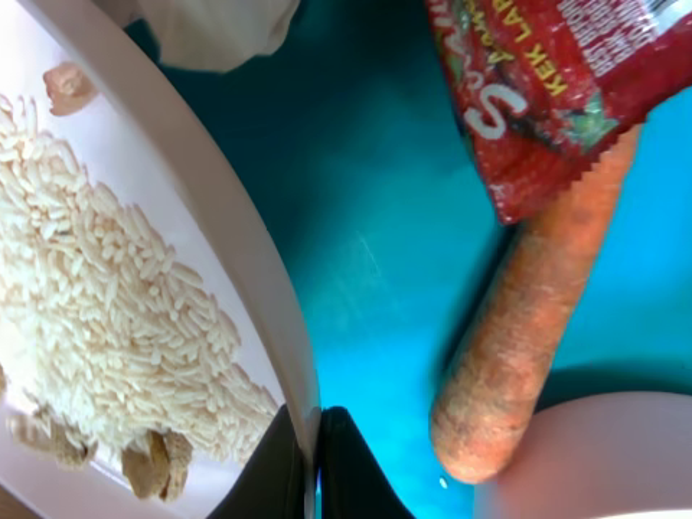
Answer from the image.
From this vantage point, how far off is point x=583, y=222?

0.109 metres.

For this image, determine the depth of point x=317, y=231.

Point x=317, y=231 sits about 0.137 metres away.

Along the viewing direction, how far away is point x=253, y=469?

The depth is 0.066 metres.

Depth of point x=297, y=196 from the viewer?

Its depth is about 0.131 metres.

How much distance lies between point x=317, y=231 and point x=253, y=469, point to point?

I'd say 0.081 metres.

How far does the camera sit from point x=526, y=284?

That's 0.118 metres.

